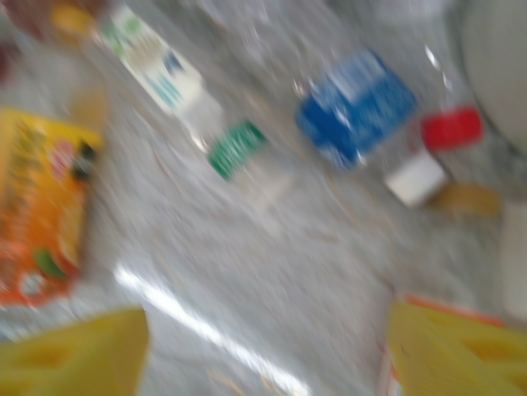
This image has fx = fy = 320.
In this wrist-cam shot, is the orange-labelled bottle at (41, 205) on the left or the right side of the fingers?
I'd say left.
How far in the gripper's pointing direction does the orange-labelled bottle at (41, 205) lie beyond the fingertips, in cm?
11.7 centimetres ahead.
